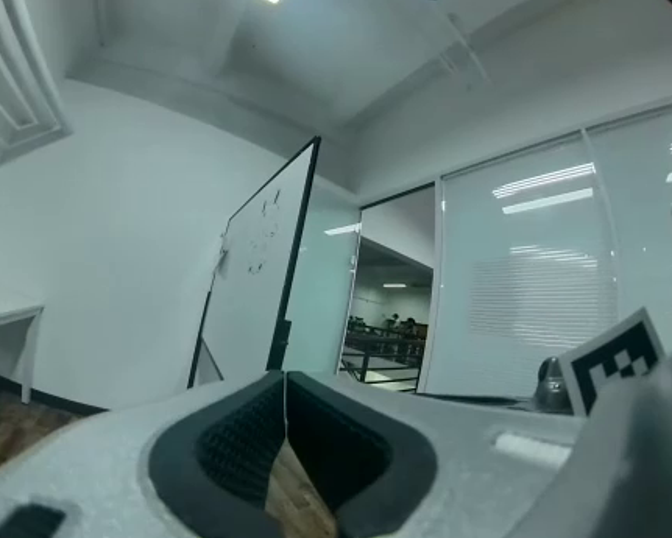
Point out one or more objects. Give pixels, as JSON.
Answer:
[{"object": "whiteboard", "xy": [251, 283]}]

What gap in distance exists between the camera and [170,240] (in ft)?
4.682

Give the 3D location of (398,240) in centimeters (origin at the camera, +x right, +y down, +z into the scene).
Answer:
(74.5, -32.8, 282.5)

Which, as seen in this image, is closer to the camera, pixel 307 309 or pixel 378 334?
pixel 307 309

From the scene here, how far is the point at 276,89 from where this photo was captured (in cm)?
218.5

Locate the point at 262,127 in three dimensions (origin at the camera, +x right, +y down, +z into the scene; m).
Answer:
(-0.699, -1.462, 2.090)

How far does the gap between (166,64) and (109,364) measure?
2722 mm

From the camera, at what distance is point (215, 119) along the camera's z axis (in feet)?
5.843

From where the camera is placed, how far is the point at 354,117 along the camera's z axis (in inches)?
105.95

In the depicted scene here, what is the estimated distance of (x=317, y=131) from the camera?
8.278 feet

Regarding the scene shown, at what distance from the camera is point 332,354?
2262mm

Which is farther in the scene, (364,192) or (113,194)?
(364,192)

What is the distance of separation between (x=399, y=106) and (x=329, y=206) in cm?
151.3

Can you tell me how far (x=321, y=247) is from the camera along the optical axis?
225.7cm

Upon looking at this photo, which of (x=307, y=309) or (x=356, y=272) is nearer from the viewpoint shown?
(x=307, y=309)

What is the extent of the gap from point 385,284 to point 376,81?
229.0 cm

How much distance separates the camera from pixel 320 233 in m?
2.261

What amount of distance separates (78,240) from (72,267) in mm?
193
